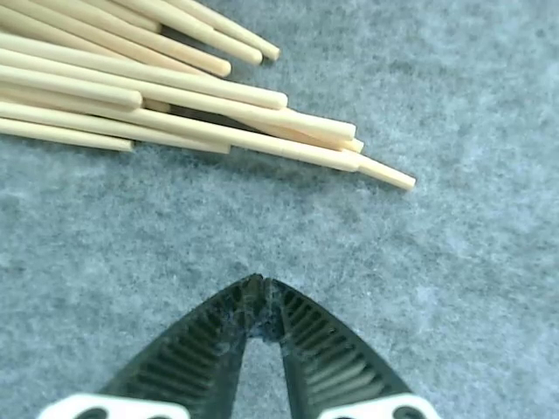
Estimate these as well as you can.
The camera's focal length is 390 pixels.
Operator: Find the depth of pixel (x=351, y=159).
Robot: Its depth is about 13.5 cm.
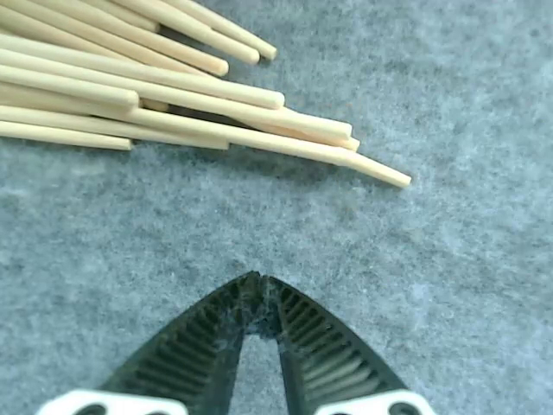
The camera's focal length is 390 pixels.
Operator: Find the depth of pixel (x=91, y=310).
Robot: Its depth is about 13.7 cm.
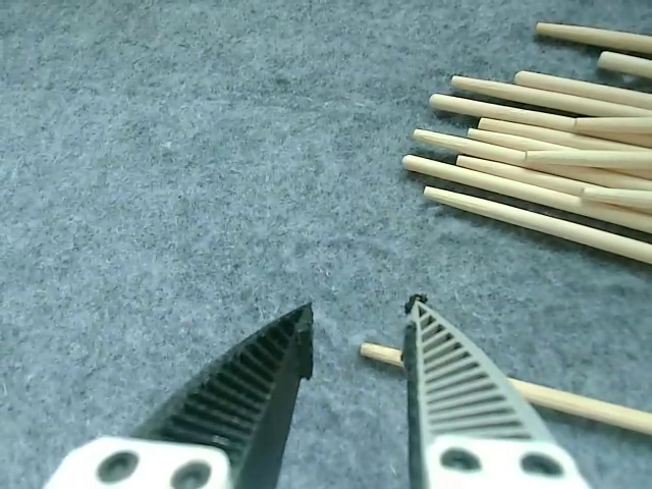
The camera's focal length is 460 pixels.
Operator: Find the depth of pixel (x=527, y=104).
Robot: Its depth is about 17.4 cm.
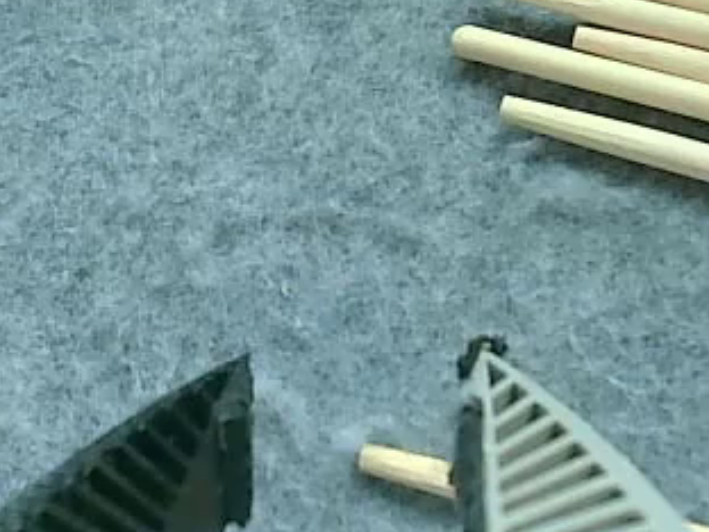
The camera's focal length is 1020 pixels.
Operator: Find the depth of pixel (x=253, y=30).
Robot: Its depth is about 18.9 cm.
